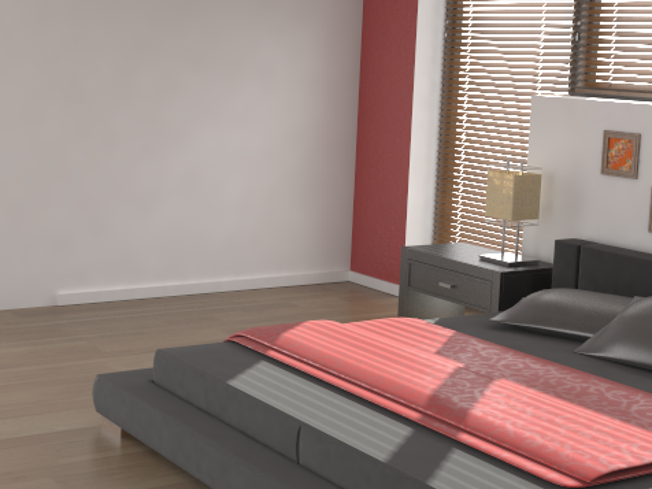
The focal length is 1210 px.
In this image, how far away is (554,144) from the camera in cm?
584

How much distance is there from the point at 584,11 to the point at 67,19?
257 cm

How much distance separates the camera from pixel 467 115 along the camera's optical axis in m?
6.72

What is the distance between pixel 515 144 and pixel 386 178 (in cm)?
88

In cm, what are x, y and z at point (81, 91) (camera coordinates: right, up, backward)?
(-126, 79, -617)

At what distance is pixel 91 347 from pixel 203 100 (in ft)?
5.65

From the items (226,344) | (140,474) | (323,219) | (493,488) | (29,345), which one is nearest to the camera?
(493,488)

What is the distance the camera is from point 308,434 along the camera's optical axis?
3558 millimetres

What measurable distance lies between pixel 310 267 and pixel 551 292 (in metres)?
2.42

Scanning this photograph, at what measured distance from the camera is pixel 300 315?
6371 mm

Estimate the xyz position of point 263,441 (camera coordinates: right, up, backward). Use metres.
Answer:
(-0.19, -0.60, -3.76)

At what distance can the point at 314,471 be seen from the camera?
3.55 m

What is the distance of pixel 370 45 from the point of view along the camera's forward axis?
23.3 ft

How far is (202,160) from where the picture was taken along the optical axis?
6656mm

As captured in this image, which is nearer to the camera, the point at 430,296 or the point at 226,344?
the point at 226,344

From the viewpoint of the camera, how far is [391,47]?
6.94 metres

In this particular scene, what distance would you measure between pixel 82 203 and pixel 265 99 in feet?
4.07

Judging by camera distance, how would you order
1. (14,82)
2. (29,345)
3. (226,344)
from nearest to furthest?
(226,344) < (29,345) < (14,82)

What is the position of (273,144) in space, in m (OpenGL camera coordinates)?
(-0.30, 0.57, -6.91)

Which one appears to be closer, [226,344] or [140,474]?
[140,474]

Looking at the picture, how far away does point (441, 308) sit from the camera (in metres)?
6.26

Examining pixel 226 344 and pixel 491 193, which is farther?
pixel 491 193

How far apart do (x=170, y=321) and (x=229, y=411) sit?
2.23 metres
